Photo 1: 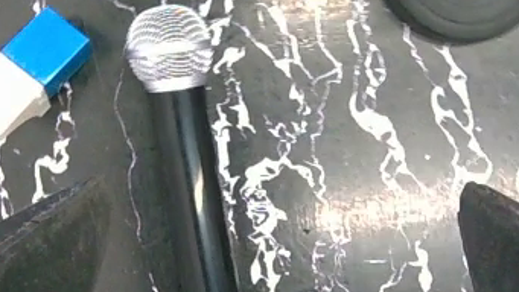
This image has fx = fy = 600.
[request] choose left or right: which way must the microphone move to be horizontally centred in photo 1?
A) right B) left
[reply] A)
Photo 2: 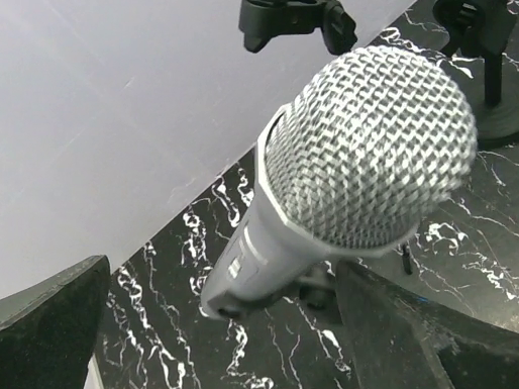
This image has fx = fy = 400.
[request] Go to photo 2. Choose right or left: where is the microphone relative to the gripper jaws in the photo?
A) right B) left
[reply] A)
